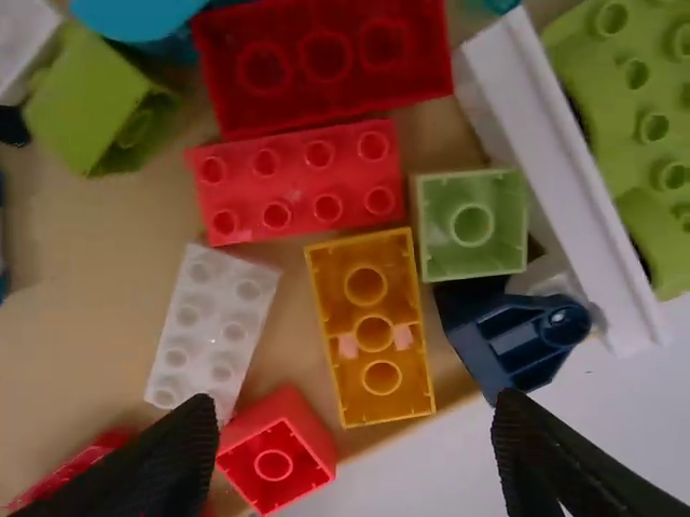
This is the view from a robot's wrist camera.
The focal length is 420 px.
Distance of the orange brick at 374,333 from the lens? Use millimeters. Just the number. 136
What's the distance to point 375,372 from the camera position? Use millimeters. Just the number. 140
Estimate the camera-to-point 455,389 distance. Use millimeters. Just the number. 160
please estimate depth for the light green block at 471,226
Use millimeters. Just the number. 127
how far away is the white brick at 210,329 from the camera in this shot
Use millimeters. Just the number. 144
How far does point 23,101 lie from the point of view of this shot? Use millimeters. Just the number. 128
